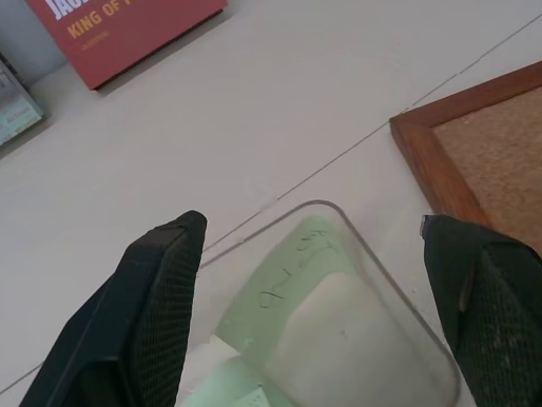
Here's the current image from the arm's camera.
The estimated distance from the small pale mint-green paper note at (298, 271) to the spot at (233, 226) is 6 centimetres.
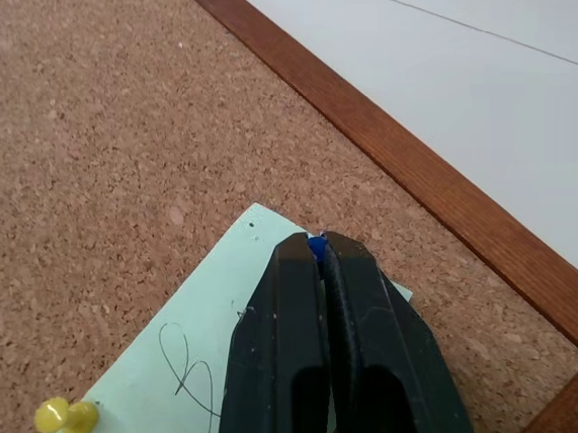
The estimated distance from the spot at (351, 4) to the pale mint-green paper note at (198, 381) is 19 centimetres.
